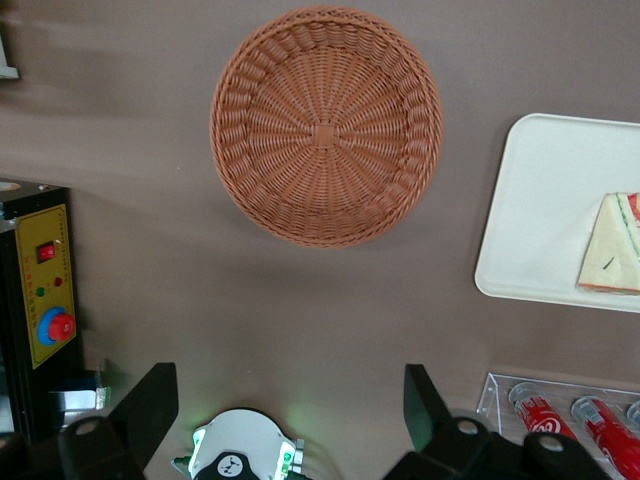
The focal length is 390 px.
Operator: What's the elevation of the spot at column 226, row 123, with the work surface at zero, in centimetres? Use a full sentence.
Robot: The spot at column 226, row 123 is 4.4 centimeters above the work surface.
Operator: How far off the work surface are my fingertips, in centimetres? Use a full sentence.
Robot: To bring its tips level with the work surface, the hand must descend 42.2 centimeters.
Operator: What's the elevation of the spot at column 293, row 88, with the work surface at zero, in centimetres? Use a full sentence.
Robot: The spot at column 293, row 88 is 1.5 centimeters above the work surface.
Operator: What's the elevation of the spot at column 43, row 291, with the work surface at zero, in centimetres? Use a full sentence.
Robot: Relative to the work surface, the height of the spot at column 43, row 291 is 8.0 centimeters.
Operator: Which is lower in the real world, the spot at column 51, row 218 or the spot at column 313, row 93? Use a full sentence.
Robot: The one that's lower is the spot at column 313, row 93.
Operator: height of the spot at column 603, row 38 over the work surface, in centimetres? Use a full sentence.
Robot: Relative to the work surface, the height of the spot at column 603, row 38 is 0.0 centimeters.
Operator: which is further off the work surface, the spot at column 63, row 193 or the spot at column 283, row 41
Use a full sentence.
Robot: The one that's higher is the spot at column 283, row 41.
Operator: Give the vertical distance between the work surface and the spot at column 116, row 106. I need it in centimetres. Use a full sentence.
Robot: Measured up from the work surface, the spot at column 116, row 106 is at 0.0 centimeters.
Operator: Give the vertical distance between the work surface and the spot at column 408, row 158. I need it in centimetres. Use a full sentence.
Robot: The spot at column 408, row 158 is 2.5 centimeters above the work surface.
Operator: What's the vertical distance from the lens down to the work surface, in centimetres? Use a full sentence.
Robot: The lens's height over the work surface is 56.0 centimeters.
